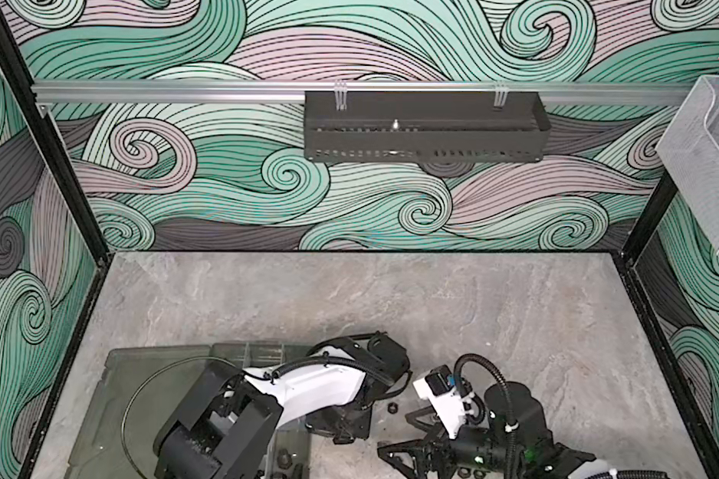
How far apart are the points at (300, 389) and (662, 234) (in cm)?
94.5
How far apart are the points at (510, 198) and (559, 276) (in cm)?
20.1
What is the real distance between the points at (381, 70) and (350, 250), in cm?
41.2
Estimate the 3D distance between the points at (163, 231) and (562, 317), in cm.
87.1
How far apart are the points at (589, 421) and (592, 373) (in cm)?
10.3
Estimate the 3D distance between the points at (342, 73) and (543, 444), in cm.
68.1
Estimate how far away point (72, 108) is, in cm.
101.0
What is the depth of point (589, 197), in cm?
117.6
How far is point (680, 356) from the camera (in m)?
1.110
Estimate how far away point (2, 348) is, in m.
0.927
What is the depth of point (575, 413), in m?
0.987
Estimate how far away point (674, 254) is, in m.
1.125
